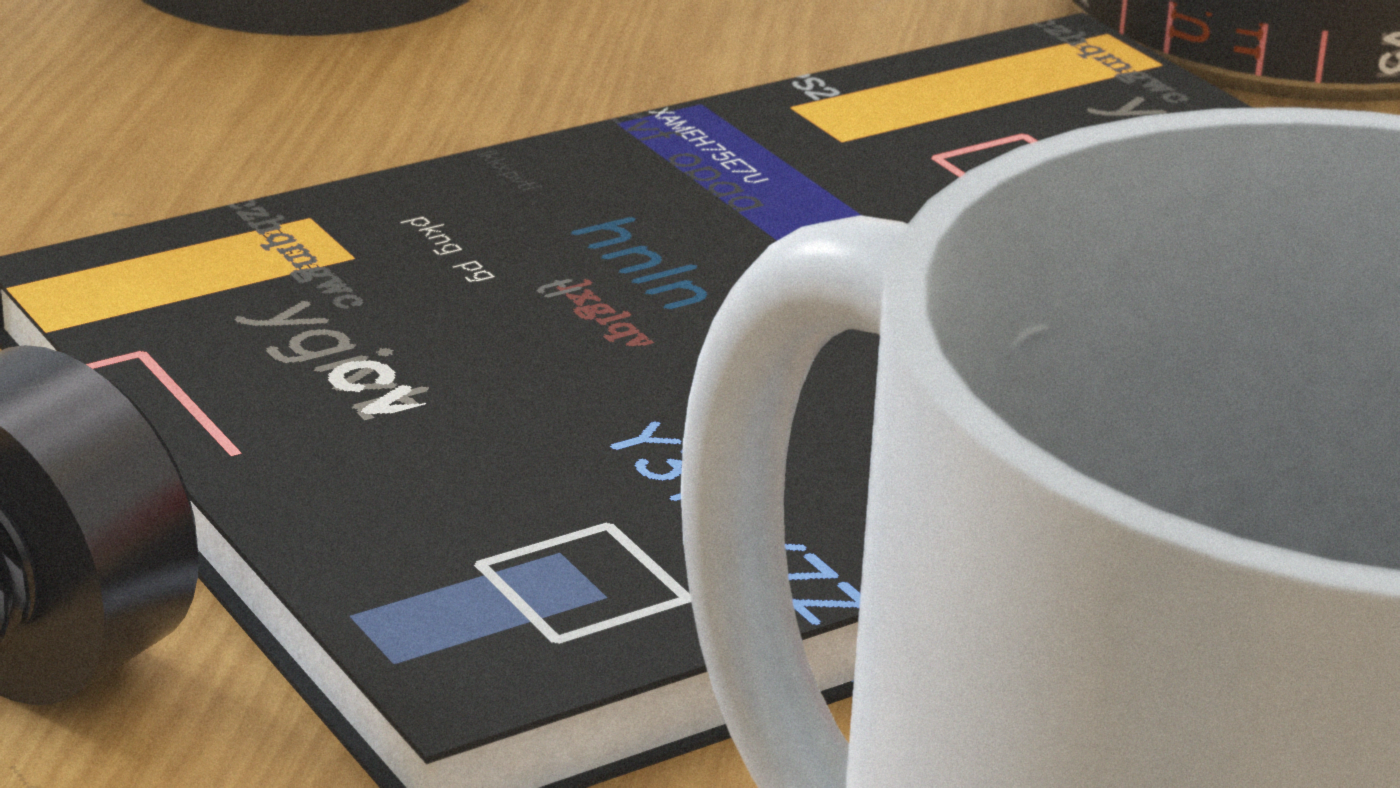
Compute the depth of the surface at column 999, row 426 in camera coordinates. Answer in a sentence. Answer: The surface at column 999, row 426 has a depth from the camera of 8.4 inches.
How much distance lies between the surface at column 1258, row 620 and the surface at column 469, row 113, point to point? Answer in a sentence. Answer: The surface at column 1258, row 620 and the surface at column 469, row 113 sit about 12.2 inches from each other.
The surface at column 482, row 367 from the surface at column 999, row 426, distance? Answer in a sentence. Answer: The segment joining the surface at column 482, row 367 and the surface at column 999, row 426 has a length of 7.6 inches.
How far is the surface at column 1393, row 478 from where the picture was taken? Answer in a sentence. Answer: The surface at column 1393, row 478 appears at a camera distance of 10.8 inches.
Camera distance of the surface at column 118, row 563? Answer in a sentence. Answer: Relative to the camera, the surface at column 118, row 563 sits at a depth of 13.3 inches.
